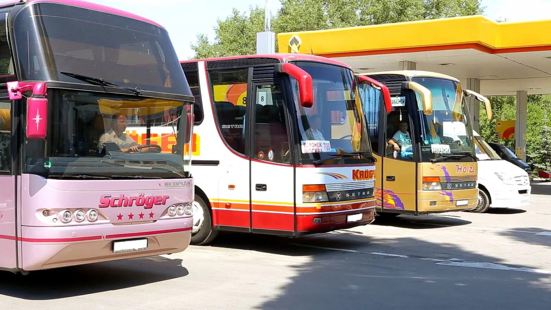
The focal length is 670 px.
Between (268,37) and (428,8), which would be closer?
(268,37)

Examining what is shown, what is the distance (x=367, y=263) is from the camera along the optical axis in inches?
370

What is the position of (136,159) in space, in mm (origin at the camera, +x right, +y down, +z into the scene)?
(-1530, 44, 7406)

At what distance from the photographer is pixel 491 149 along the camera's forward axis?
1731 cm

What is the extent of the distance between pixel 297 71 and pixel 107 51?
2.71m

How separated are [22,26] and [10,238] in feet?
7.11

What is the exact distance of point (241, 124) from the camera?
33.9 ft

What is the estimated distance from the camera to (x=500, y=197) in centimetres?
1633

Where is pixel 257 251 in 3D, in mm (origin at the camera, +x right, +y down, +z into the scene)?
(-283, 1507, 10516)

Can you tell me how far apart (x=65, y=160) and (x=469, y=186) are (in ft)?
30.1

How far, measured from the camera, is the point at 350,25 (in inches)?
1923

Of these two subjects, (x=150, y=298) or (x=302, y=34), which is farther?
(x=302, y=34)

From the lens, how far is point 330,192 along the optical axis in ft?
32.2

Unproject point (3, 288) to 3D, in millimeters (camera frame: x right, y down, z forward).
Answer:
(-3065, 1504, 7609)

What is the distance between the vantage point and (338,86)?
10.2 m

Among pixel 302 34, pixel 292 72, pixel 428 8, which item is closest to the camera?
pixel 292 72

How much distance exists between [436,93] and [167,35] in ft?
22.9

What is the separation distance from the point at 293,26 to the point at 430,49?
29458mm

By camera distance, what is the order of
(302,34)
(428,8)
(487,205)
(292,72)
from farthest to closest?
(428,8) → (302,34) → (487,205) → (292,72)

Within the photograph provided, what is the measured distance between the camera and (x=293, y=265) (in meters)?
9.21

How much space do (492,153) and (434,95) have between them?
14.4 feet

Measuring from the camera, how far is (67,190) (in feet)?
22.0
